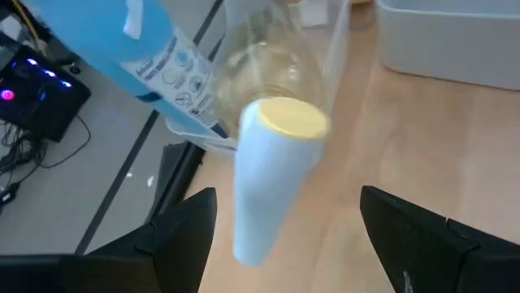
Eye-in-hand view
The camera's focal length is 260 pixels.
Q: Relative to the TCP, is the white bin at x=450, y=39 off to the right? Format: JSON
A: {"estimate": true}
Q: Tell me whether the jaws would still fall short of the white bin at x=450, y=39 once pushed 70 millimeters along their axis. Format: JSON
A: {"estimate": true}
